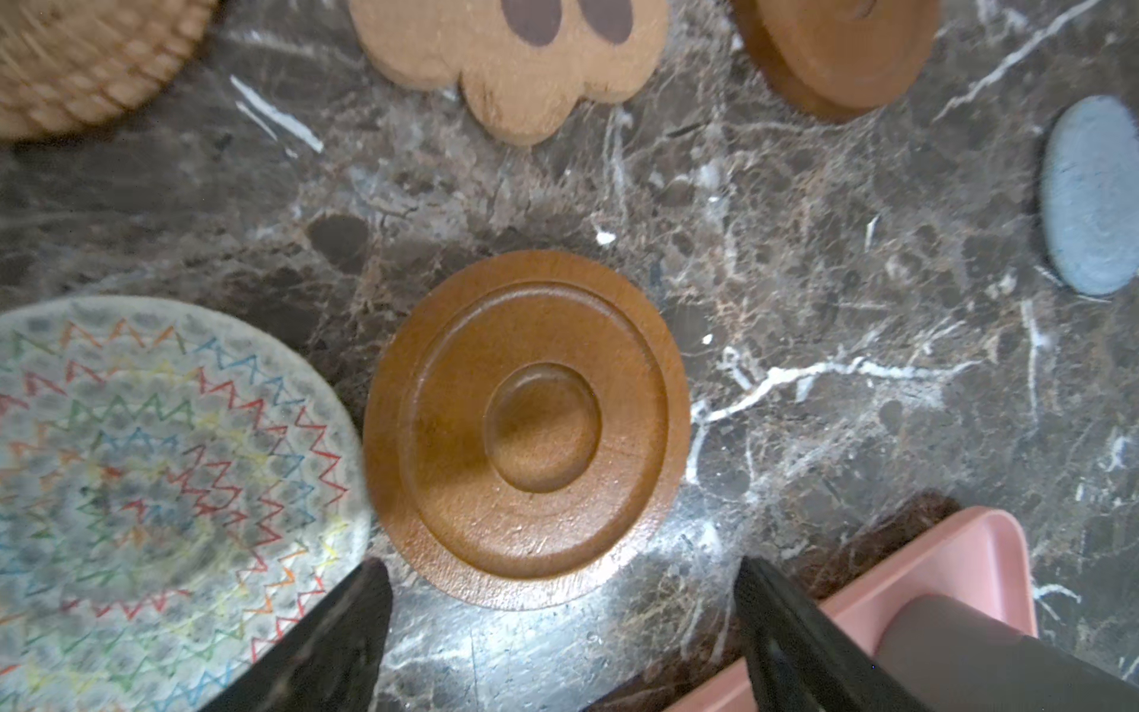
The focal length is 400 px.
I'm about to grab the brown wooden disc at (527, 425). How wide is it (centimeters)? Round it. ~11 centimeters.
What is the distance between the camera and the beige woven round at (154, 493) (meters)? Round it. ~0.10 meters.
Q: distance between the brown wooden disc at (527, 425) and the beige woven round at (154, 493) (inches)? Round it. ~4 inches.
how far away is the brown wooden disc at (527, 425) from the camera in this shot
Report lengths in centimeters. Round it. ~13 centimeters.
